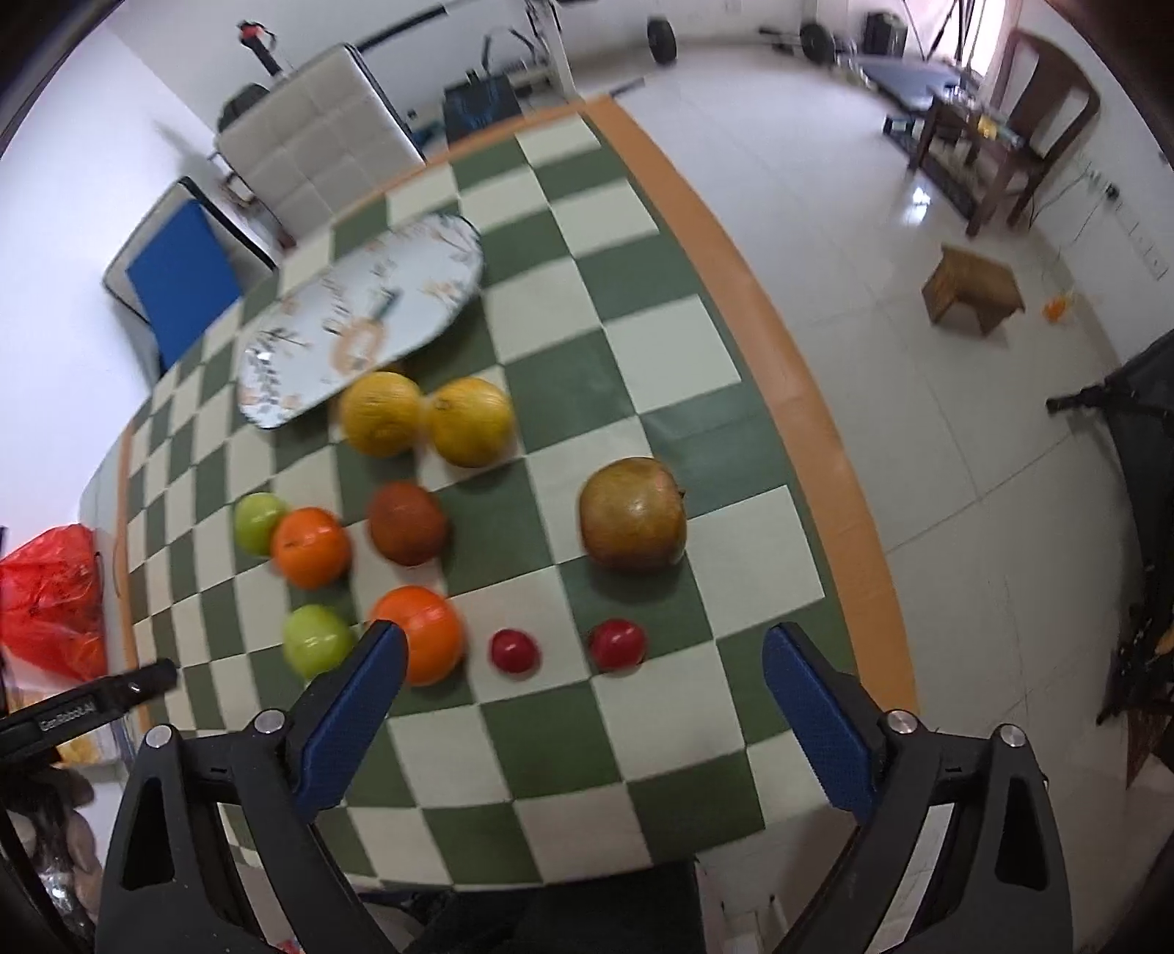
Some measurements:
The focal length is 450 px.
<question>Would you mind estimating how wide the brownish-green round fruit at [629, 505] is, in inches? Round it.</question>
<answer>Around 2 inches across.</answer>
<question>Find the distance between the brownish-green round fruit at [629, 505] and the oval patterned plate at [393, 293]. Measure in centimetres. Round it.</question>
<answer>Estimated: 29 centimetres.</answer>
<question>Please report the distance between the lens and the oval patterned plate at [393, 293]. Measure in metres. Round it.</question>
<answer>About 0.35 metres.</answer>
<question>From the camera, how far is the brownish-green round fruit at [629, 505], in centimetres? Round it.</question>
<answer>The brownish-green round fruit at [629, 505] sits about 23 centimetres away.</answer>
